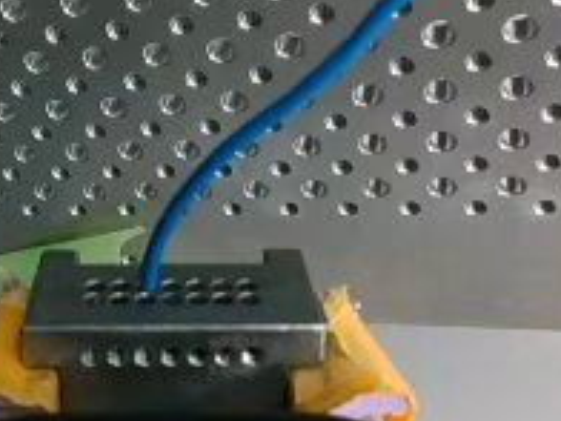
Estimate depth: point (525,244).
About 307 millimeters

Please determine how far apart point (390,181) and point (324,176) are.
About 21 millimeters

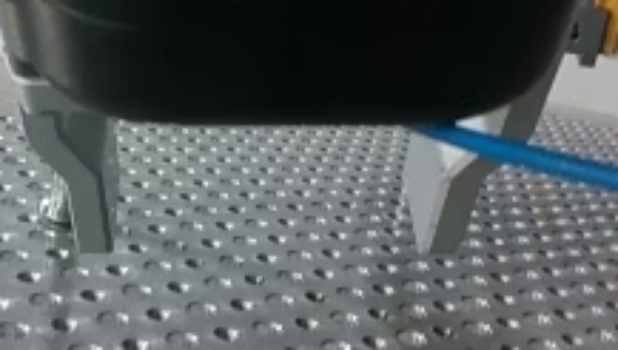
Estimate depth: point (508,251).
About 356 millimeters

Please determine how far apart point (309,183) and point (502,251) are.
About 87 millimeters

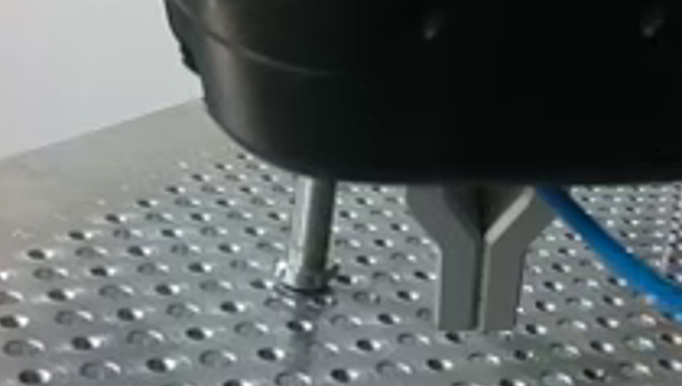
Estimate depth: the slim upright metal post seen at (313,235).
About 289 millimeters

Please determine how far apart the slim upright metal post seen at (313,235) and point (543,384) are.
About 80 millimeters

